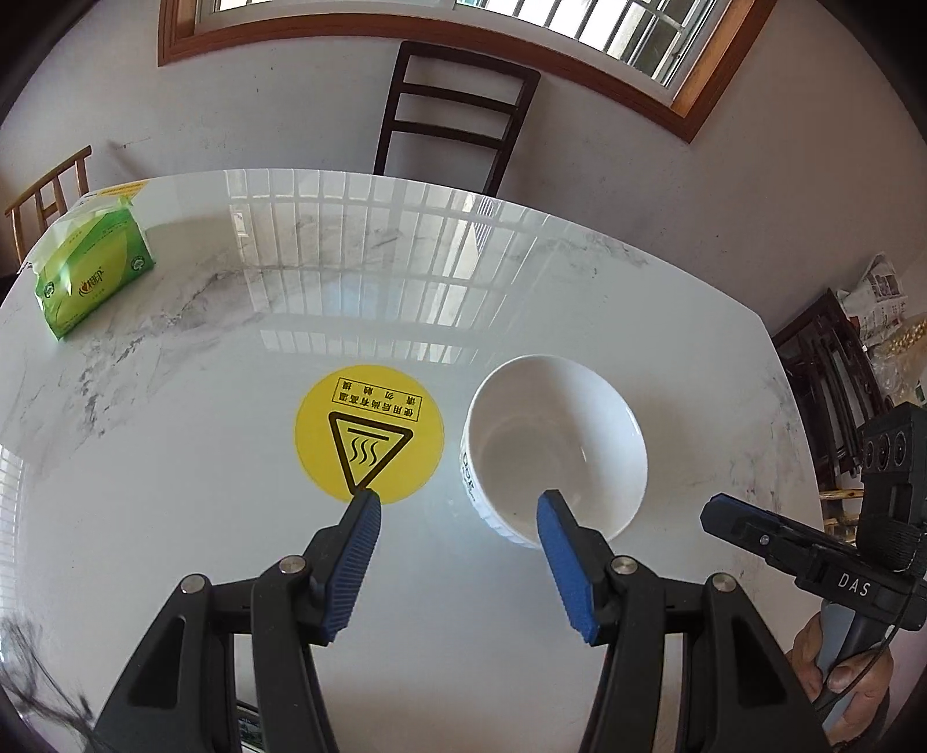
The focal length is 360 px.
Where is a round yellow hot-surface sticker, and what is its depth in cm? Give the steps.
Position in the image: (368, 427)
Opposite edges: (295, 434), (442, 434)
Apparent span = 442 - 295 = 147 px
Physical span ≈ 9.5 cm
Distance = focal length * physical span / apparent span = 360 * 9.5 / 147 = 23.3 cm
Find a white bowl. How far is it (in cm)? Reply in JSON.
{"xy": [545, 421], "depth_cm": 22.8}
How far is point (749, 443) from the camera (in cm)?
31.8
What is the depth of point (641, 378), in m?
0.31
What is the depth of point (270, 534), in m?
0.17
